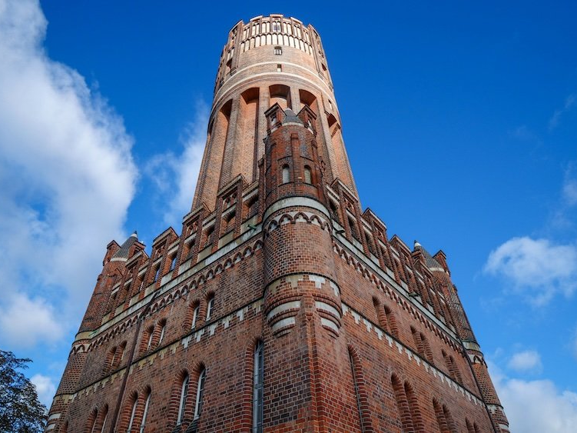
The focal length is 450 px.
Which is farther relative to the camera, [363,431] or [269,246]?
[269,246]

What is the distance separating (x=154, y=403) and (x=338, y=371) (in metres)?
7.03

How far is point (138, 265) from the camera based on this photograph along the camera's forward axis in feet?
75.1

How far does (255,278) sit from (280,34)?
26.7 m

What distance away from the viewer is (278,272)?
1302cm

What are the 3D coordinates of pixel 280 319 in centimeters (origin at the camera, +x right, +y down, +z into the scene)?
(-21, 273, 1194)

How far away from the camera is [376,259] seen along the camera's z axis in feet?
63.4

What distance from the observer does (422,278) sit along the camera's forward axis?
2425cm

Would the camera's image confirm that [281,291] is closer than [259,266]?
Yes

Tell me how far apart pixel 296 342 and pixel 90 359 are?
44.7 feet

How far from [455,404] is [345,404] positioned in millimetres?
9651

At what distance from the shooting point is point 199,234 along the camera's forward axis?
19.9 metres

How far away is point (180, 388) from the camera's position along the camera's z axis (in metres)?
14.2

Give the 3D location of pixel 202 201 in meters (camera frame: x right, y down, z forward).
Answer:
(-4.43, -0.79, 22.90)

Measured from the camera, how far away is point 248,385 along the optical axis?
39.4 ft

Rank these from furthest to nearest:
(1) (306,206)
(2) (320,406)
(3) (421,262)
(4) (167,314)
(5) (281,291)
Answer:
(3) (421,262), (4) (167,314), (1) (306,206), (5) (281,291), (2) (320,406)

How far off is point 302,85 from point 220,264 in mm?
17655

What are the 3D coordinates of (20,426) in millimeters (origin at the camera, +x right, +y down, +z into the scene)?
(-15427, 12074, 25057)

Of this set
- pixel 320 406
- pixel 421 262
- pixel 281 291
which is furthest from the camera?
pixel 421 262

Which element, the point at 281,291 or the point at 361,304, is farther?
the point at 361,304

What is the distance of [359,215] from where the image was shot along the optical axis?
20.7 m

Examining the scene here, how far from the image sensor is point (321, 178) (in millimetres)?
17061

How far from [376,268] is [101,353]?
12.9 meters
